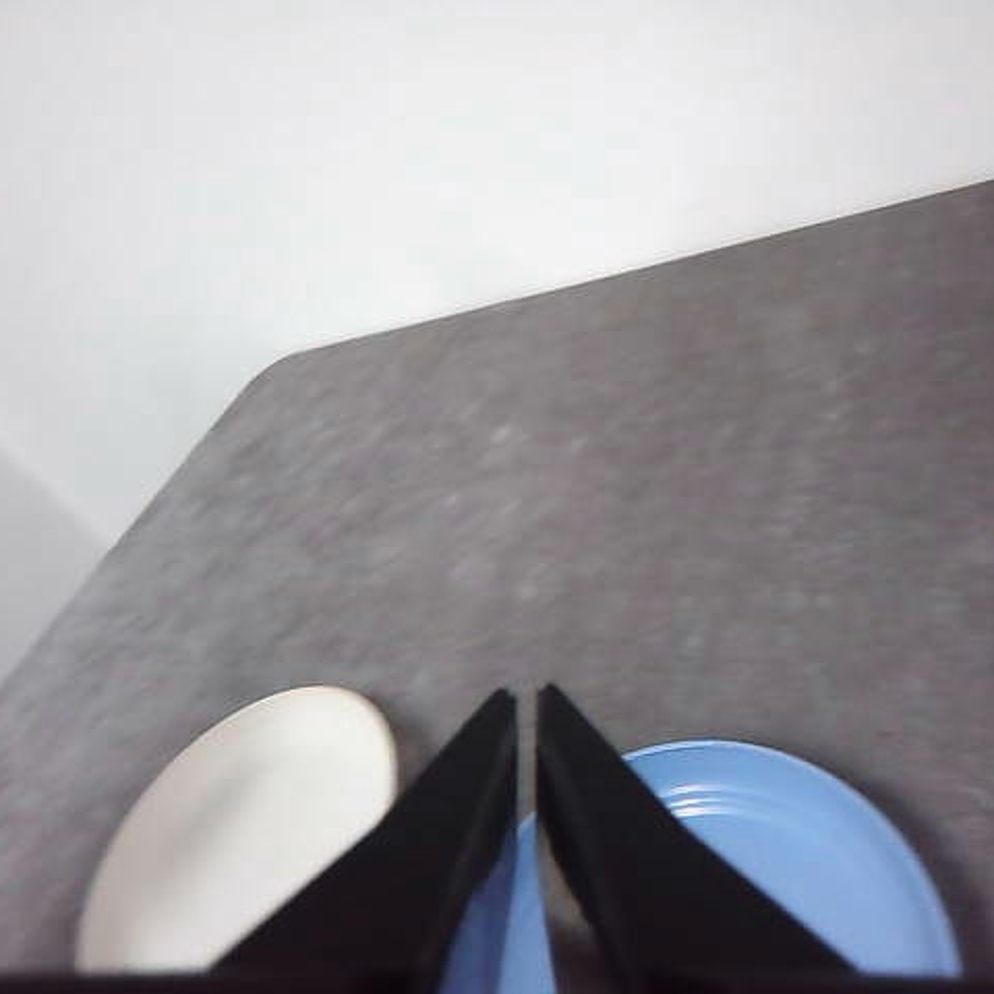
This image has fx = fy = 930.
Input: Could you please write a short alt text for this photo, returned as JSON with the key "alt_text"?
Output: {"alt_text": "Black gripper fingers above a grey tabletop with a white dish on the left and a blue plate on the right"}
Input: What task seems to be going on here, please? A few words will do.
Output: Handling dishes on a table
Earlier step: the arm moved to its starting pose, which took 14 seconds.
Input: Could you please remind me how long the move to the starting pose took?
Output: The move to the starting pose took 14 seconds.
Input: How far off is the blue plate at (x=775, y=858) from the hand's fingertips?
Output: The blue plate at (x=775, y=858) is 11.8 in away.
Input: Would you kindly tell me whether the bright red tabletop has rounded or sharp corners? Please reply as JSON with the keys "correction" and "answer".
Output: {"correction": "The tabletop is grey, not bright red.", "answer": "The one corner in view is rounded."}
